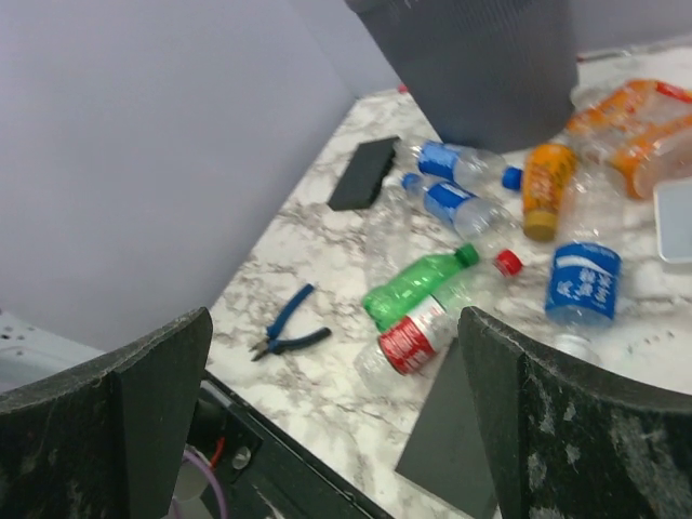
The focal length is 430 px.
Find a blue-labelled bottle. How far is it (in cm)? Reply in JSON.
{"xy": [587, 262], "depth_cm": 40.7}
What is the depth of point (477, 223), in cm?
52.8
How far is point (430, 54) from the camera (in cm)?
52.5
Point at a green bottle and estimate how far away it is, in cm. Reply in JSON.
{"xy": [387, 302], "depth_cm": 52.3}
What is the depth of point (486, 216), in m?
0.519
